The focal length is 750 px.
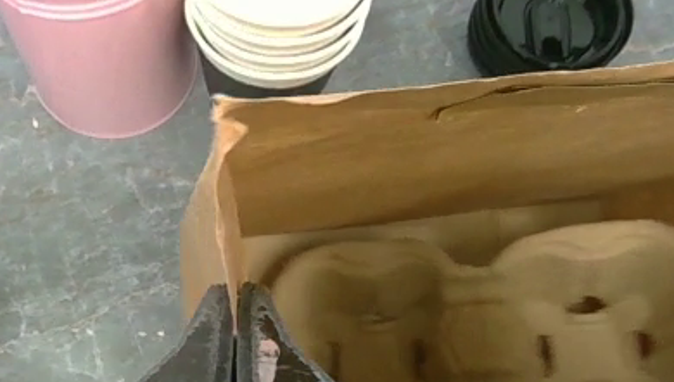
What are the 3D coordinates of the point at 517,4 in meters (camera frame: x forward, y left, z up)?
(0.489, -0.111, 0.117)

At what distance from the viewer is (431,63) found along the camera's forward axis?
508 mm

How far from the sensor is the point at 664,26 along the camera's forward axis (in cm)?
54.7

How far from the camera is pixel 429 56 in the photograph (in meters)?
0.510

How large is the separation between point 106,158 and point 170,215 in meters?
0.055

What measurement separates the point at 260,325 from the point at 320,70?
26.1 cm

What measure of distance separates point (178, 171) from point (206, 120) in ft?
0.127

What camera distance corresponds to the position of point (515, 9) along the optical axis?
487mm

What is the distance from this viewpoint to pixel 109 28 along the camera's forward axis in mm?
342

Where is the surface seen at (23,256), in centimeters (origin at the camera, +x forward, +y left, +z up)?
(42.1, 18.5, -3.9)

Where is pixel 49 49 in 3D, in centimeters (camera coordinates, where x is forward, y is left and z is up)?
(35.9, 14.3, 7.1)

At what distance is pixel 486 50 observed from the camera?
18.83 inches

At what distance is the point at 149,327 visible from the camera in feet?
1.378

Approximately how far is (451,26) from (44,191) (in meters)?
0.289

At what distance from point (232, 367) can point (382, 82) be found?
40.8cm

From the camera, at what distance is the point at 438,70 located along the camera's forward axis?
0.507 metres

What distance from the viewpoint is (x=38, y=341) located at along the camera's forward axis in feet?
1.334

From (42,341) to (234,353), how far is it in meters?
0.341
